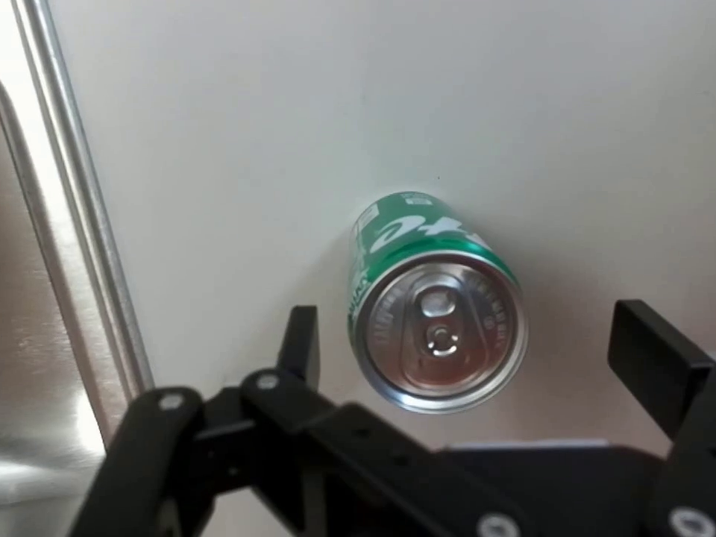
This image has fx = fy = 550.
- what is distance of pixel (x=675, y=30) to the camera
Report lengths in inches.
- I'd say 9.3 in.
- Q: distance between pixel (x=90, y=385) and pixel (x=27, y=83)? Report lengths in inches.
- Straight line: 5.7 in.
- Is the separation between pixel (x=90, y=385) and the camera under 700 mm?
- yes
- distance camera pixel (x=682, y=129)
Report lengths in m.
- Pixel (x=682, y=129) sits about 0.249 m away.
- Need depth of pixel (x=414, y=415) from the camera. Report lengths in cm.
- Approximately 29.0 cm.
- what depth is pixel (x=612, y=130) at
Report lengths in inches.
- It's about 9.8 in away.
